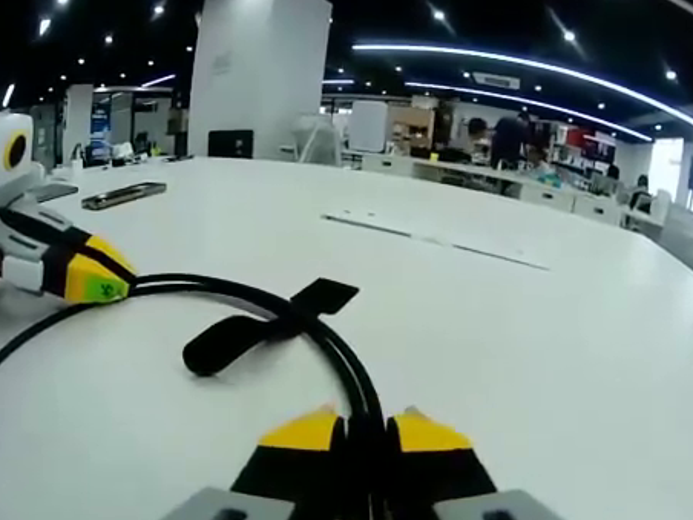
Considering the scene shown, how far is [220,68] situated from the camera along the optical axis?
251.9 centimetres

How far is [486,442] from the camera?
4.54 inches

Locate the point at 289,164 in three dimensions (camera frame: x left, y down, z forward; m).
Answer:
(0.184, -0.302, 0.985)

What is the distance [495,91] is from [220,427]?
632.1 centimetres

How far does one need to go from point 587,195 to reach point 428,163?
1.20 meters

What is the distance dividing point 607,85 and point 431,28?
9.318 feet

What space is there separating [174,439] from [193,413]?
0.057 feet

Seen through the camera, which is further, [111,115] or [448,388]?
[111,115]

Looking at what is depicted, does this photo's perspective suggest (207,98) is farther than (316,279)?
Yes

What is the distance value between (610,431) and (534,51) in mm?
5134

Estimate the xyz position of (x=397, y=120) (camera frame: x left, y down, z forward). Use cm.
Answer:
(-43.5, -120.8, 258.1)

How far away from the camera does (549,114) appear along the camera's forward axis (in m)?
4.67

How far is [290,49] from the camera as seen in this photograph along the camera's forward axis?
2.60 m

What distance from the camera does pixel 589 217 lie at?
175.3cm

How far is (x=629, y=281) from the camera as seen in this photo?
0.30m

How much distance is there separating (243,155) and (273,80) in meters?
0.78

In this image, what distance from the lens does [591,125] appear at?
4.45 meters

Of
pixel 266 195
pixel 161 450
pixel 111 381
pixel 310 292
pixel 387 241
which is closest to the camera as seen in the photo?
pixel 161 450

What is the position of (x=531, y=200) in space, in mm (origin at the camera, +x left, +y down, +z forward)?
(-1255, -410, 1916)

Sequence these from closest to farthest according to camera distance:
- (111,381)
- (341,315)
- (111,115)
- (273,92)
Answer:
1. (111,381)
2. (341,315)
3. (273,92)
4. (111,115)

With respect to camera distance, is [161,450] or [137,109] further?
[137,109]

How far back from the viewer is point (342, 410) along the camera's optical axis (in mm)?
134

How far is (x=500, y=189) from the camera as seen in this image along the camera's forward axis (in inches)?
89.15
